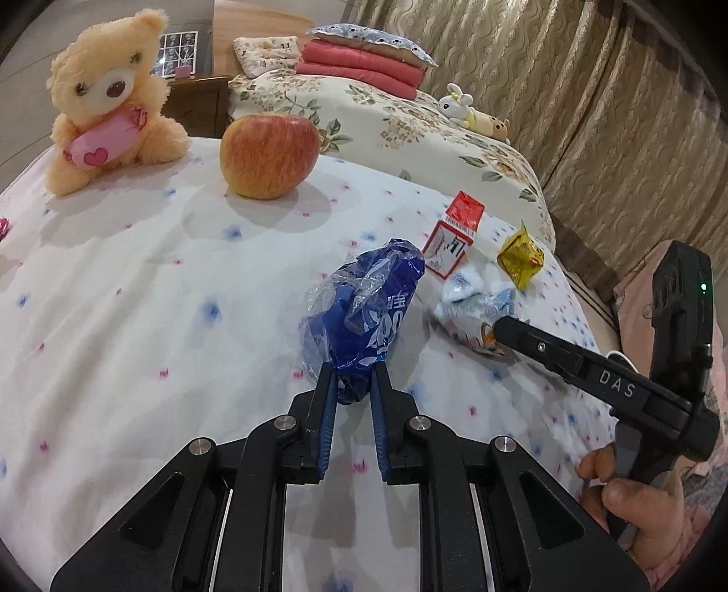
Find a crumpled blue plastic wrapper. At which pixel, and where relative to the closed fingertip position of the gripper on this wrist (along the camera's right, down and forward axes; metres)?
(369,296), offset (0.008, -0.036, -0.008)

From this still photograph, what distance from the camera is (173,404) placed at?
11.0 centimetres

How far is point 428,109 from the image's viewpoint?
96.2 cm

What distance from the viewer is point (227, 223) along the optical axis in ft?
0.667

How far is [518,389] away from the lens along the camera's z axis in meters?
0.170

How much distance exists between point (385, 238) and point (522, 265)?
0.149 metres

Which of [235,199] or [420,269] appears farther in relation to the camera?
[235,199]

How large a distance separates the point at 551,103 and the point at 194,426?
6.830ft

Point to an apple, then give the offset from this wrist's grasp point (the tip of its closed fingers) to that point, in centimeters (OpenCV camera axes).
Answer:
(269, 155), offset (-6.4, -14.8, 6.4)

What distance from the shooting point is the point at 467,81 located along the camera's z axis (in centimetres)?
133.9

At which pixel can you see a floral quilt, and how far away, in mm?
[410, 123], 773 mm

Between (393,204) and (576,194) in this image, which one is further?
(576,194)

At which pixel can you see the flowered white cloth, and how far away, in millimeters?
[137,296], 138 millimeters

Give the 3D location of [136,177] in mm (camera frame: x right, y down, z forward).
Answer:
(-234, -133, 219)

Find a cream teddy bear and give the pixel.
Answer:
(109, 105)

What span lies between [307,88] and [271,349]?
109.7cm

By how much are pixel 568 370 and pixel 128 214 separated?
1.106 ft

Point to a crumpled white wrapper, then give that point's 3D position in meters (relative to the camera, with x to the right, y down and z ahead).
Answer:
(469, 305), at (0.078, 0.004, 0.173)

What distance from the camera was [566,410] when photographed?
16.7cm

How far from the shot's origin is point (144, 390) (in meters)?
0.107

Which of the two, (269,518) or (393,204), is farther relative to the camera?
(393,204)

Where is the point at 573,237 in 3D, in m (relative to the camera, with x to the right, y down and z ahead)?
(1.588, -0.436, 1.494)

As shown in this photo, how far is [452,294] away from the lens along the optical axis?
0.177 metres
